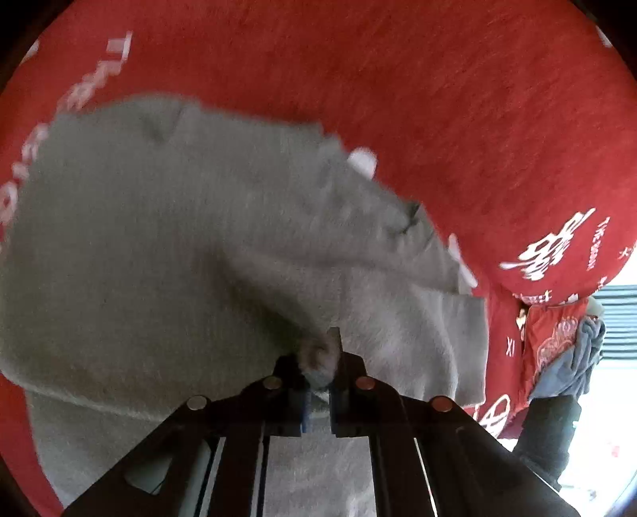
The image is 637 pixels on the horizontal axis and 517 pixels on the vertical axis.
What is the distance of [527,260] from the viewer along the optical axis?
0.955 feet

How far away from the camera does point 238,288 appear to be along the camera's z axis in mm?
127

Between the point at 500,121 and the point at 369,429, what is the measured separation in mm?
206

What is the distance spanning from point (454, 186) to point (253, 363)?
0.754 ft

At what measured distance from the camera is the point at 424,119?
0.466ft

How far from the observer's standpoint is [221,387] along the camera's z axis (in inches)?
4.34

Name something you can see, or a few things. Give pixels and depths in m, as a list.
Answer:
- red cloth (438,100): 0.121 m
- small grey garment (223,239): 0.125 m

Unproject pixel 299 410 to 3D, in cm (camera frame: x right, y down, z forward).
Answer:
(-0.7, 4.7, 7.3)

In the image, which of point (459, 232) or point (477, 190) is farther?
point (459, 232)

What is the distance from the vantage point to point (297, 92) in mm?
142

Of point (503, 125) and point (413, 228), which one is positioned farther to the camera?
point (413, 228)

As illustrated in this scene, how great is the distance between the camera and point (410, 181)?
0.223 m

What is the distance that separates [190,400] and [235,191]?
0.112m

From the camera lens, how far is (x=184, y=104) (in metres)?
0.113

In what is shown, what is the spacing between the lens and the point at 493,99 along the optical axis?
0.343ft

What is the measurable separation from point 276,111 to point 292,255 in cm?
11.6

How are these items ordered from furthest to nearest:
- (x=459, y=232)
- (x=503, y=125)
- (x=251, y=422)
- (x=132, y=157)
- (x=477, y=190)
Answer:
(x=459, y=232)
(x=477, y=190)
(x=503, y=125)
(x=132, y=157)
(x=251, y=422)

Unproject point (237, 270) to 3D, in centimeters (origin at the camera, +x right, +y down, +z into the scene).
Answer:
(-4.4, -0.1, 12.7)
